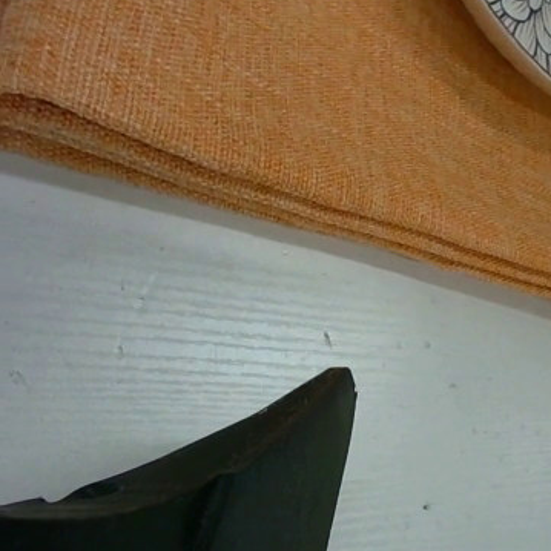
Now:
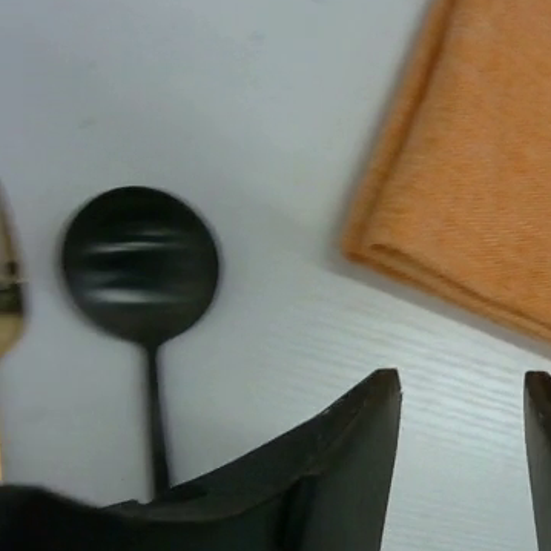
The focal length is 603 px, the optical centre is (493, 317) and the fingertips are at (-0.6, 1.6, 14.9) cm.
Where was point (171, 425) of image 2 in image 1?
out of view
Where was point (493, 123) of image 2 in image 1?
out of view
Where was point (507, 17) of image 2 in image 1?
out of view
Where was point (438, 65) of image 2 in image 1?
out of view
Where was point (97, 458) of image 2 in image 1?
out of view
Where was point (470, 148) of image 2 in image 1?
out of view
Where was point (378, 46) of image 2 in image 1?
out of view
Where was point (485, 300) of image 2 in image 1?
[212, 173]
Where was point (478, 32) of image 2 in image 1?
out of view
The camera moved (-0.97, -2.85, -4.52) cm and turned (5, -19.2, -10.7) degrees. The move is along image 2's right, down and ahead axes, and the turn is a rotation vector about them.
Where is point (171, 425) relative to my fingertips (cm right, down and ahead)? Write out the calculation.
Match in image 1: out of view, so can't triangulate
Estimated depth: about 20.9 cm
Right of the camera: about -11.3 cm
Down from the camera: about 3.8 cm
From the fingertips = (right, down, depth) - fingertips = (-11.3, 3.8, 20.9) - (-0.6, 1.6, 14.9) = (-10.7, 2.2, 6.0) cm
Between the fingers? no
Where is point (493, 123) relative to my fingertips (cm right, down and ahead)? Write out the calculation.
Match in image 1: out of view, so can't triangulate
Estimated depth: about 26.0 cm
Right of the camera = (x - centre x) * depth / focal length = (493 - 493) * 26.0 / 603 = 0.0 cm
Down from the camera = (y - centre y) * depth / focal length = (123 - 317) * 26.0 / 603 = -8.4 cm
From the fingertips = (right, down, depth) - fingertips = (0.0, -8.4, 26.0) - (-0.6, 1.6, 14.9) = (0.6, -10.0, 11.1) cm
Between the fingers? no
